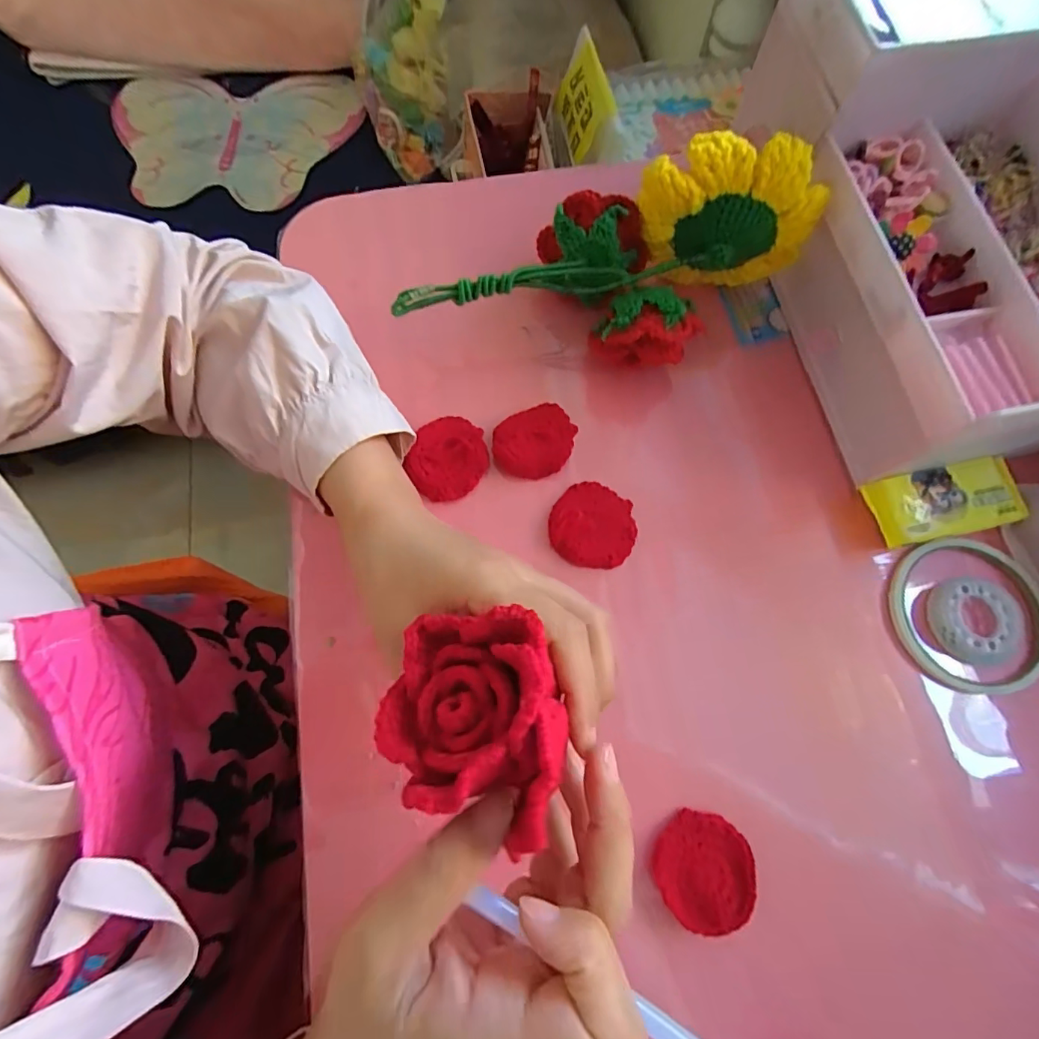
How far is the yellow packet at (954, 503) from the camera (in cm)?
30.0
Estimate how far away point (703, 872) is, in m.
0.245
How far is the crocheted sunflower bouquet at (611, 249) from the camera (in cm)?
31.2
